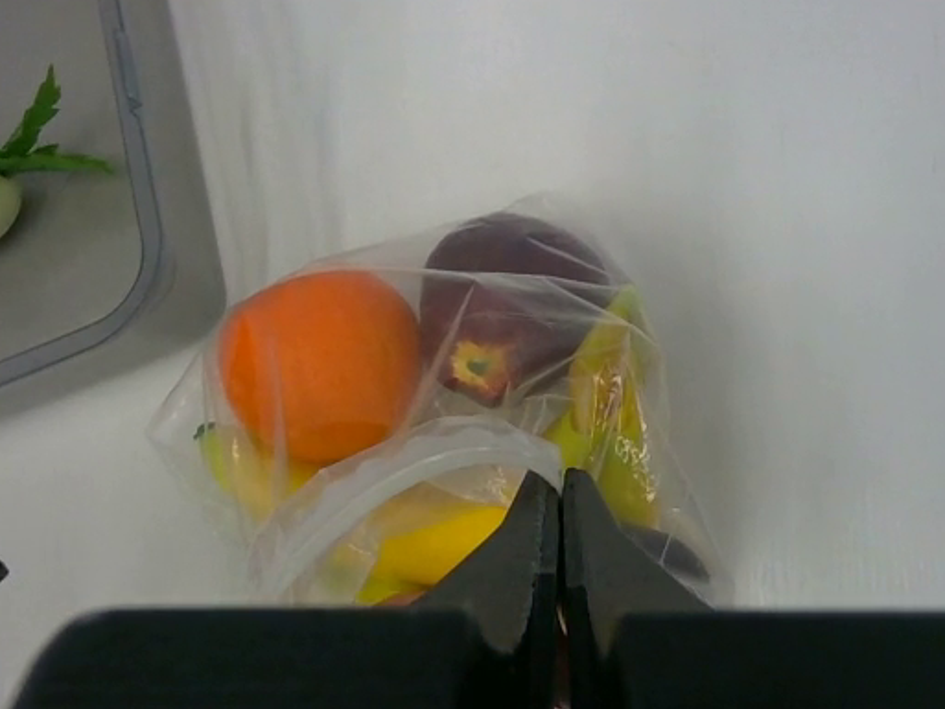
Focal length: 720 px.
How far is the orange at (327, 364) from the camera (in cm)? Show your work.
Actual size ~ 7.4 cm
Opposite edges: (227, 398), (417, 335)
Size in pixels = sqrt((417 - 227)**2 + (398 - 335)**2) = 200 px
Depth = focal length * actual size / size in pixels = 720 * 7.4 / 200 = 26.6 cm
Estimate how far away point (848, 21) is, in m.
0.35
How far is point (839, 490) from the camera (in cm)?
30.9
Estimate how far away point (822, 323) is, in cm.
32.3
